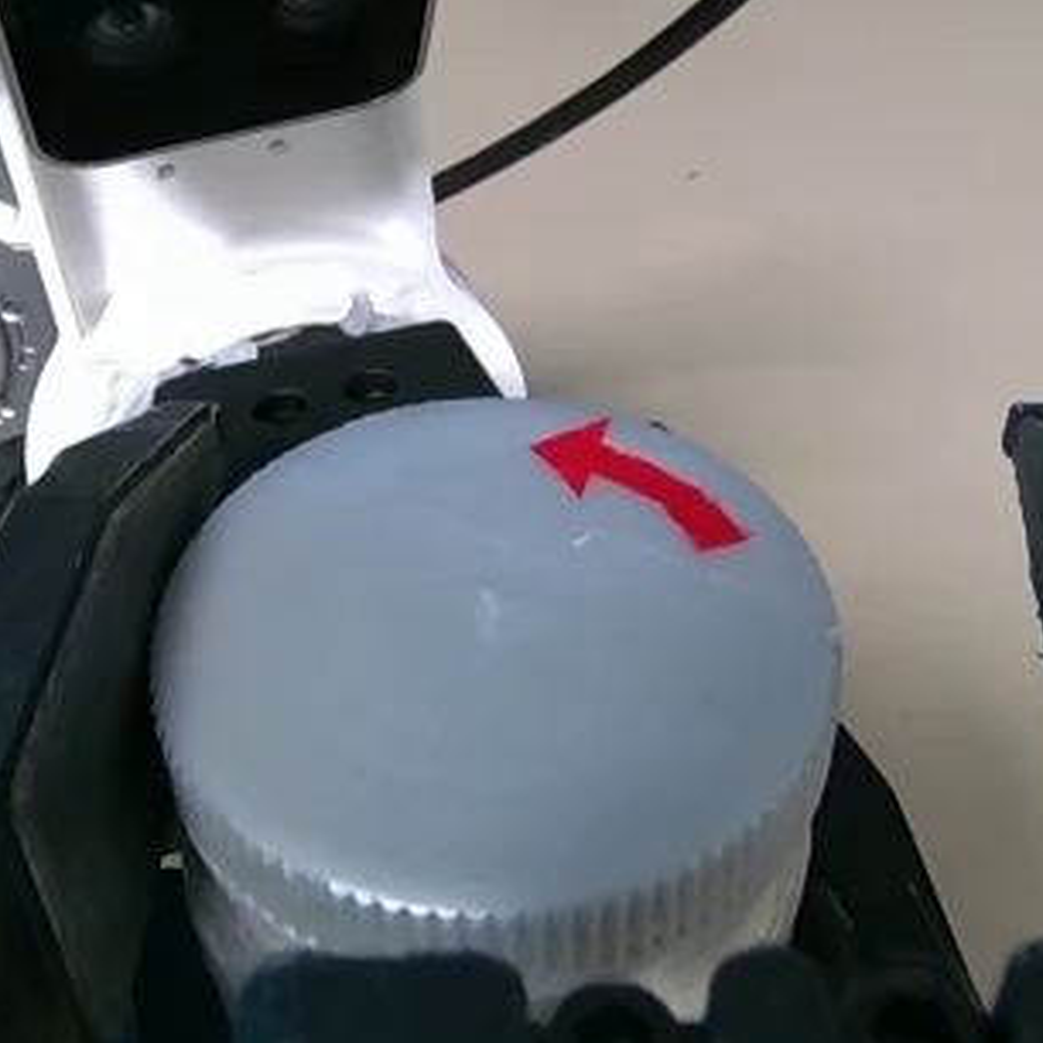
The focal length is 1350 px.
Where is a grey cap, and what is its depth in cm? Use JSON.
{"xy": [504, 651], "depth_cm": 10.0}
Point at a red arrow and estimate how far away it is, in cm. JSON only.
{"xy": [579, 453], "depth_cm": 11.8}
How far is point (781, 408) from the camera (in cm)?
39.4
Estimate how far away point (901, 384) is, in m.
0.400
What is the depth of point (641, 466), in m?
0.116
